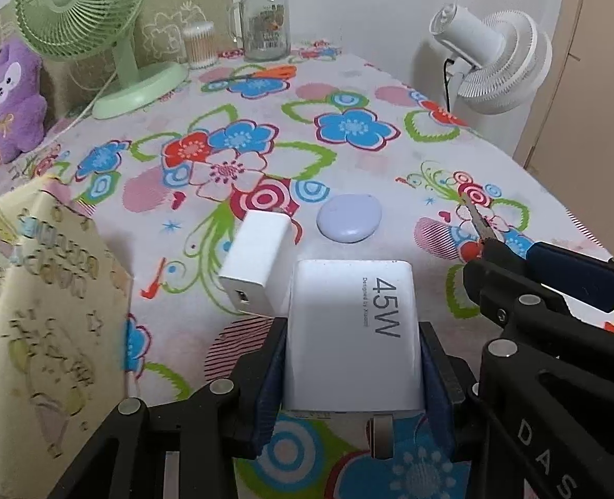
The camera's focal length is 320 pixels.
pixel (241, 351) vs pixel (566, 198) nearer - pixel (241, 351)
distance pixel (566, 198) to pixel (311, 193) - 121.3 cm
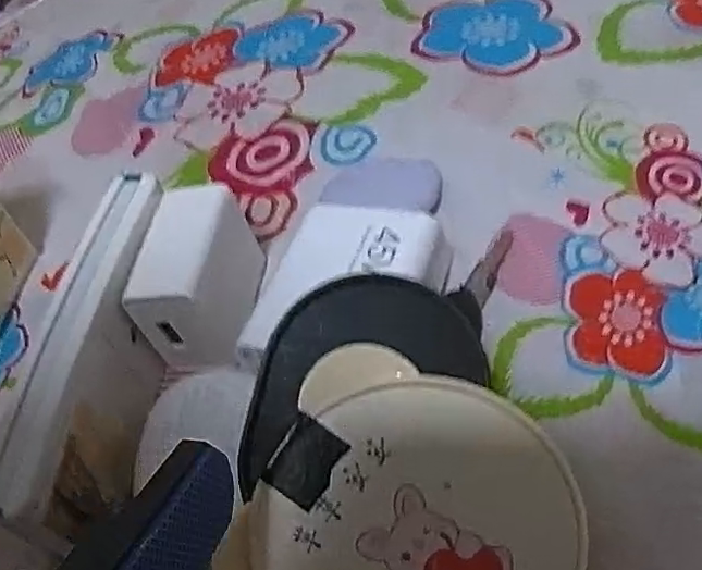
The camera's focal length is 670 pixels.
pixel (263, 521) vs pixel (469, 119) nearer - pixel (263, 521)
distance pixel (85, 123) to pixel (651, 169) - 29.0 cm
